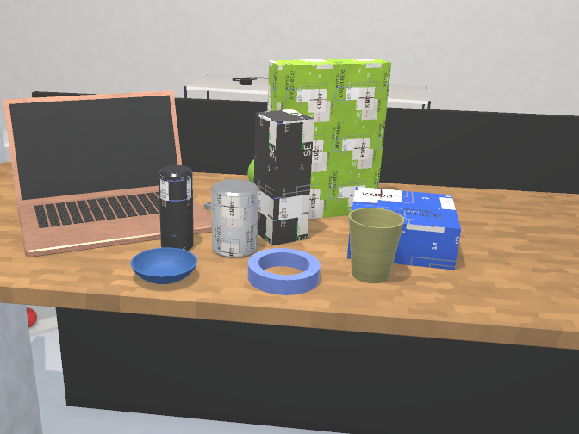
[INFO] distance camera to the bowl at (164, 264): 93.2 centimeters
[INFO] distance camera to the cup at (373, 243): 88.8 centimeters
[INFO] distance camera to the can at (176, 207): 95.2 centimeters
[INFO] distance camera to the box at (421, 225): 95.7 centimeters
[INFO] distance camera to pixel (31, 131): 112.0 centimeters
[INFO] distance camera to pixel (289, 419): 188.1 centimeters
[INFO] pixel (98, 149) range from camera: 117.2 centimeters
